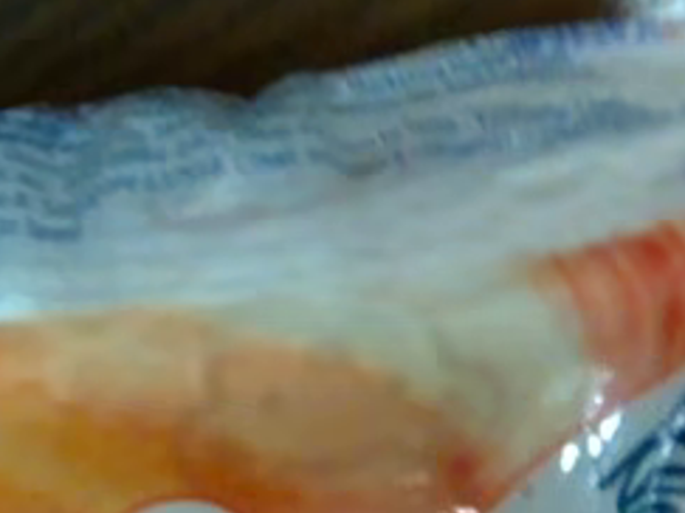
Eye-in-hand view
How much is the distance from the surface at (195,255) to the surface at (505,207)? Report lengths in centimeters.
Answer: 1.8 cm
Say whether the surface at (71,94) is located less than 3.8 cm from the camera that shot this.
a) No b) Yes
Answer: a
How far off is the surface at (505,207) from whoever took this picture?
a) 1.7 cm b) 5.4 cm c) 1.0 cm d) 3.0 cm
Answer: b
Estimate how far from the lens the surface at (32,88) is.
a) 4.2 cm b) 6.3 cm
Answer: b
Checking: how far is the surface at (646,348) from my camera right now?
a) 11.0 cm b) 2.5 cm c) 22.9 cm d) 5.3 cm
Answer: d
